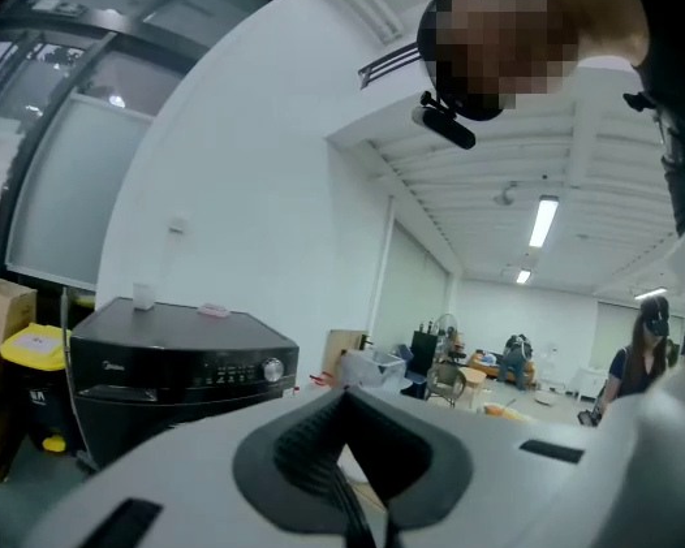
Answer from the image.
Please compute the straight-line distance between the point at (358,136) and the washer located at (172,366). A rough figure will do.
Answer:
181cm
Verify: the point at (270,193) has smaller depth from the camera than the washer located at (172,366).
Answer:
No
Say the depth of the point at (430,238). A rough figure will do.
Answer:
332cm
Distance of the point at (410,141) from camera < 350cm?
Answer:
Yes
